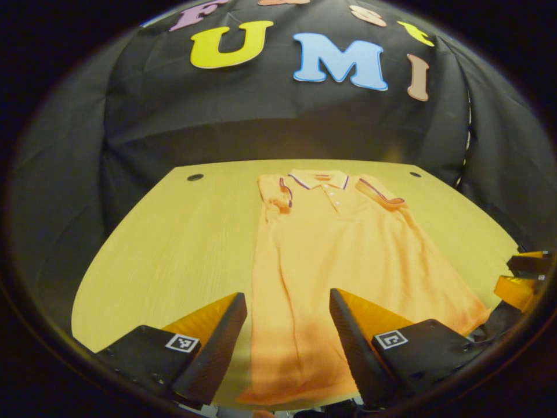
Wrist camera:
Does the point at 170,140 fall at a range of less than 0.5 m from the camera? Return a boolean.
False
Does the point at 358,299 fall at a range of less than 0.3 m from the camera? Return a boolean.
True
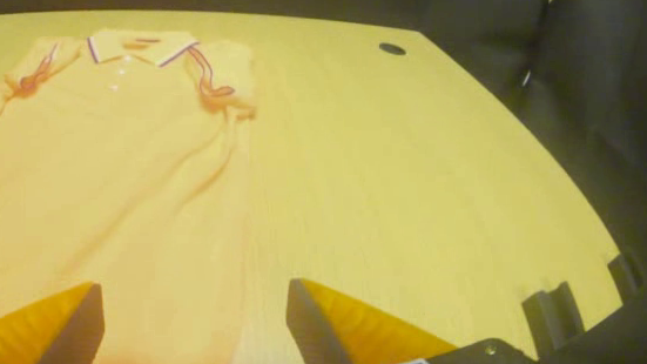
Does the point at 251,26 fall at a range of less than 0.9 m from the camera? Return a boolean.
True
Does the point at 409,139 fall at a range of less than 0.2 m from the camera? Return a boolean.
False
